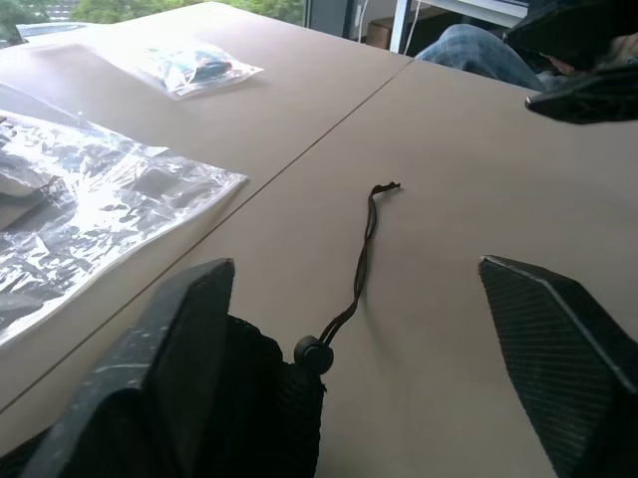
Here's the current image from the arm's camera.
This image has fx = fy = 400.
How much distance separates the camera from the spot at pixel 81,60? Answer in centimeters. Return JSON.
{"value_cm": 40.7}
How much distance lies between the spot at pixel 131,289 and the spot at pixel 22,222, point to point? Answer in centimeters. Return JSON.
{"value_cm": 7.7}
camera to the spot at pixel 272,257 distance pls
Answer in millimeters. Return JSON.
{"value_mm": 239}
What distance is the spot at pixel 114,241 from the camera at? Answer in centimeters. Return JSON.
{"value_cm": 22.4}
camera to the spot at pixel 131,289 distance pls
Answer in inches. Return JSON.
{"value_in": 8.3}
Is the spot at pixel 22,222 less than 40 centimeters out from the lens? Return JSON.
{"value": true}
